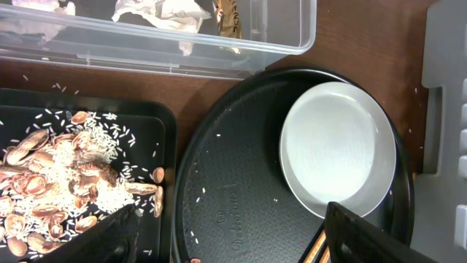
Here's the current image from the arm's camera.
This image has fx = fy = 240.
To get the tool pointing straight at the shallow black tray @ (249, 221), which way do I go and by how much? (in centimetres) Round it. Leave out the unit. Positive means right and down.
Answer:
(2, 16)
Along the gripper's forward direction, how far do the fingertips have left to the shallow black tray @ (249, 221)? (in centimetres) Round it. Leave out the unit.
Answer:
15
